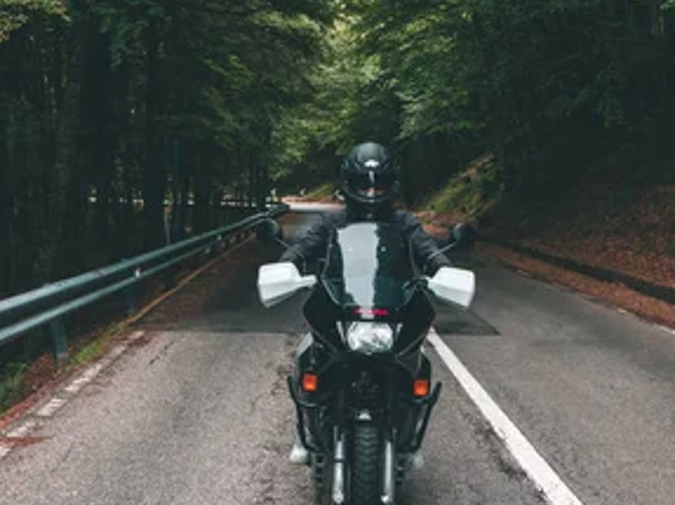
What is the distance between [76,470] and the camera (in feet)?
16.2

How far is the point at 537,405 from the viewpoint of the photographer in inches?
252

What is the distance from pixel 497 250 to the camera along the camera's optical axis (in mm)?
22571

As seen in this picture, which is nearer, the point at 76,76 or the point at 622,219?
the point at 76,76

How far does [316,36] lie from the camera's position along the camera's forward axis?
17.8 m

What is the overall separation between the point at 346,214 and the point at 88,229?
21653 mm

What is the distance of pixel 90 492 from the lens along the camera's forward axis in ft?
15.0

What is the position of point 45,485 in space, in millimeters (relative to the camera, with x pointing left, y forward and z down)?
(1765, 4697, 1418)

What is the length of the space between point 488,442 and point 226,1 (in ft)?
36.4

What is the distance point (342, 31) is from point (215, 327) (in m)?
24.4

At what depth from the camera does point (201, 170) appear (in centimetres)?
2861

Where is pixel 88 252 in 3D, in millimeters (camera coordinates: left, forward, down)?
(6050, 18992, 20)

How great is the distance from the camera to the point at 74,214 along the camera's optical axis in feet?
61.9

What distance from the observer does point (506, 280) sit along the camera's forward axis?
15341mm

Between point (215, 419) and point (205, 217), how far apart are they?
1019 inches

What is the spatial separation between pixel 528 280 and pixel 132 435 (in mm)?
11205

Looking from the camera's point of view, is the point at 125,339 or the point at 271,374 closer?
the point at 271,374

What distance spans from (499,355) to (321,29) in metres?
11.7

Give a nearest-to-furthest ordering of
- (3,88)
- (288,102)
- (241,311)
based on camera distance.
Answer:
(241,311)
(3,88)
(288,102)

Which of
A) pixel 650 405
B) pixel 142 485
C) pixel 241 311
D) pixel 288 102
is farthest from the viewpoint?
pixel 288 102

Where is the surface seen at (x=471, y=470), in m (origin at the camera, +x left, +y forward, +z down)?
(-0.87, 4.88, 1.42)

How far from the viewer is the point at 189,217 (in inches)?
1667
